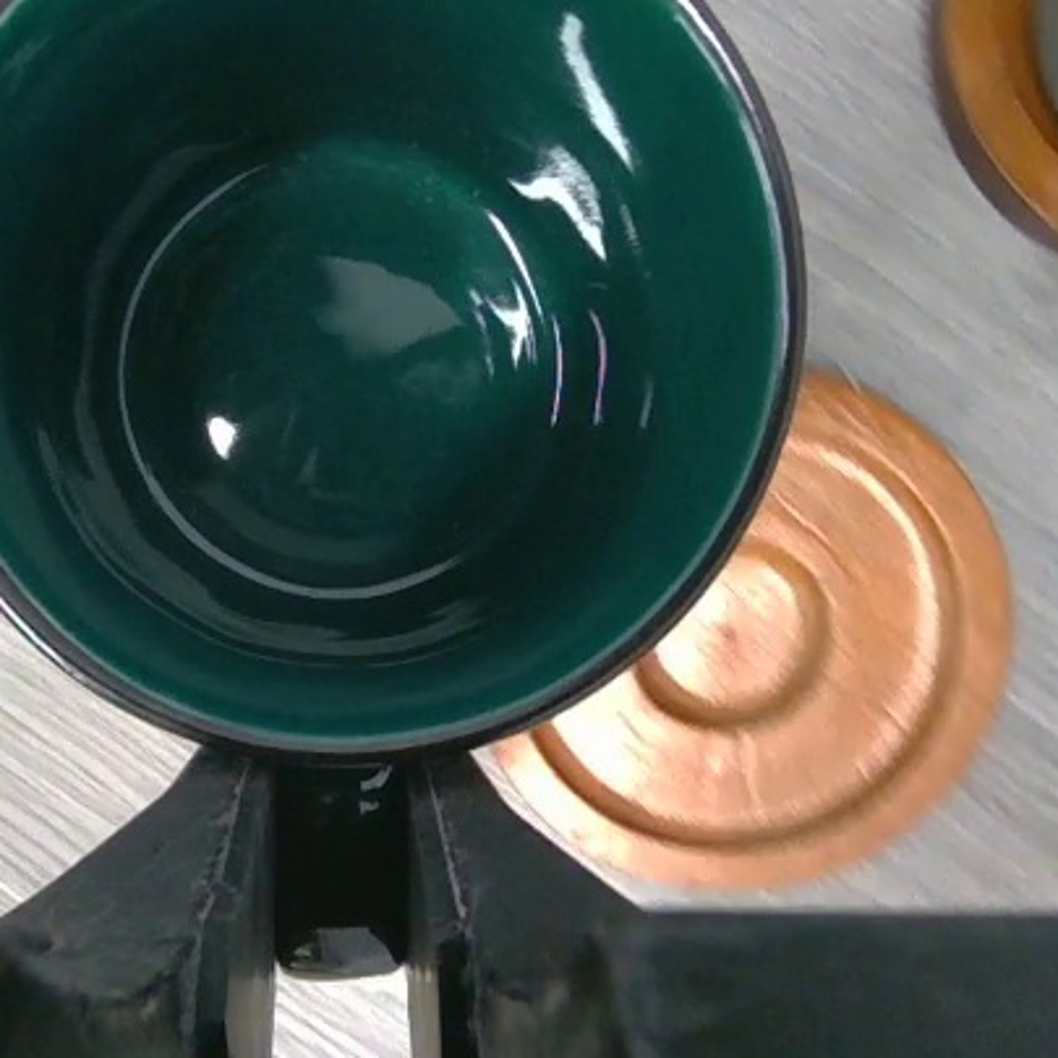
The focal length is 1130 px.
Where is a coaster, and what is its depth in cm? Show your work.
Location: (753, 756)
Opposite edges: (636, 873), (965, 477)
Span in pixels = √((965 − 636)² + (873 − 477)²) = 515 px
Physical span ≈ 10.4 cm
Distance = focal length × physical span ÷ span in pixels = 1130 × 10.4 ÷ 515 = 22.8 cm
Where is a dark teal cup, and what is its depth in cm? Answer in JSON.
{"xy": [346, 259], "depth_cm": 14.1}
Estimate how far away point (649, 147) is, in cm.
11.6
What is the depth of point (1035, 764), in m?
0.238
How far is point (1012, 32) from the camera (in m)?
0.207
